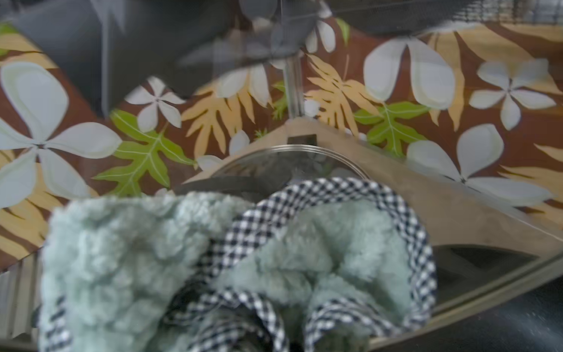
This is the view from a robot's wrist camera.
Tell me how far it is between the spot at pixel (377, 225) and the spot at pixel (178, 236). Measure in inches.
About 2 in
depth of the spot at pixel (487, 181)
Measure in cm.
About 47 cm
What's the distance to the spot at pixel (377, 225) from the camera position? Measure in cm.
About 7 cm
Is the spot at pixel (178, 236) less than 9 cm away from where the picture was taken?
Yes
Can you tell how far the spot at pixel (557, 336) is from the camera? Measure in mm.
About 269 mm
